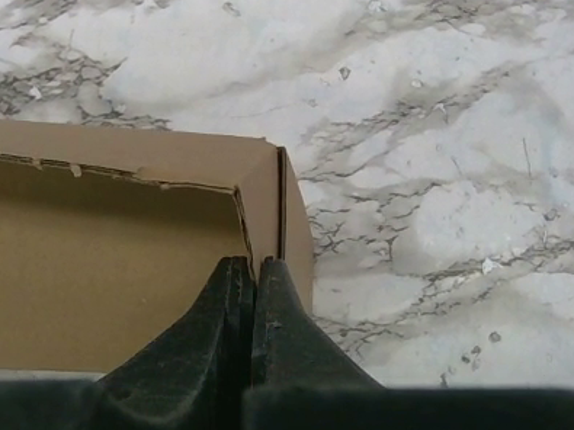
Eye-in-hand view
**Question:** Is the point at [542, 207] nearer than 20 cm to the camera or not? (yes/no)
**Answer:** No.

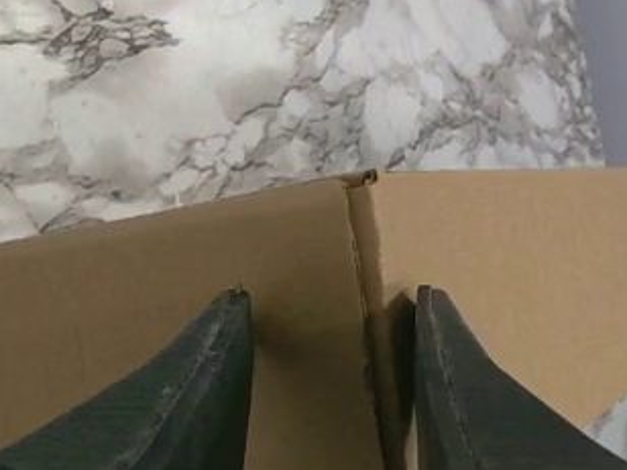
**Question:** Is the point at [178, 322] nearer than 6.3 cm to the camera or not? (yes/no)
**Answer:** No.

